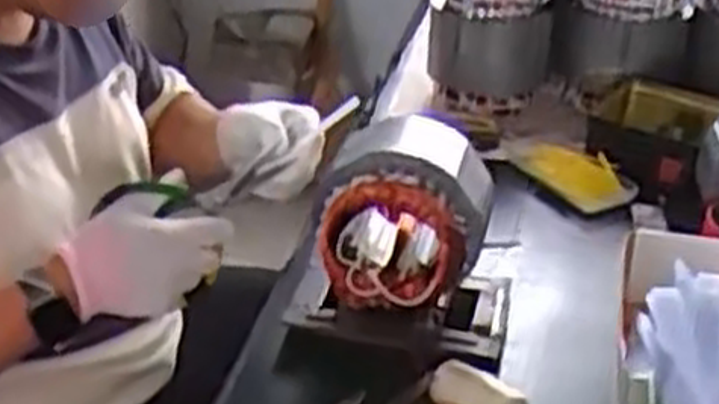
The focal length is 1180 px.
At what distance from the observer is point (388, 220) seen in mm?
1091

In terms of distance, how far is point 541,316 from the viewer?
3.754 feet

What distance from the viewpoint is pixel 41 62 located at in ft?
3.384

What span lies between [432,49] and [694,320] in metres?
0.796

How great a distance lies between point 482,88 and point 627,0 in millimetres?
228

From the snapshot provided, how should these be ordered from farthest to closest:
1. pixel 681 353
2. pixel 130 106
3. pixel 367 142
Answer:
1. pixel 130 106
2. pixel 367 142
3. pixel 681 353

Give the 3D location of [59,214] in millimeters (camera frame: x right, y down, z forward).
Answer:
(-264, 11, 1027)

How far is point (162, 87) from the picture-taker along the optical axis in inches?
48.39

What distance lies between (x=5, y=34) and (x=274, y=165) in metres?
0.261

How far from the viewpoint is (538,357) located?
107.7 centimetres

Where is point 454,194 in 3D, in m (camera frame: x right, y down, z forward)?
(0.079, -0.006, 0.990)

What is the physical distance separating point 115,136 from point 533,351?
1.441 ft

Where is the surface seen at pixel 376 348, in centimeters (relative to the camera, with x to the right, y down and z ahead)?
(1.4, 12.9, 104.5)

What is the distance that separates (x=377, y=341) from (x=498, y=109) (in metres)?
0.477

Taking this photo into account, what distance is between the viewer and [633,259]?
3.550 ft

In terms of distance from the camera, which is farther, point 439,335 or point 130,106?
point 130,106

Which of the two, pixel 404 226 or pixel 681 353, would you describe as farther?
pixel 404 226

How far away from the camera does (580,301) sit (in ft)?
3.796

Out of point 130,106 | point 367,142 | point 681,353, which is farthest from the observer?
point 130,106

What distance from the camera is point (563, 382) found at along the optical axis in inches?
41.13

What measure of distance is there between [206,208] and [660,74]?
633 mm

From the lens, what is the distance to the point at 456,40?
1.433 m
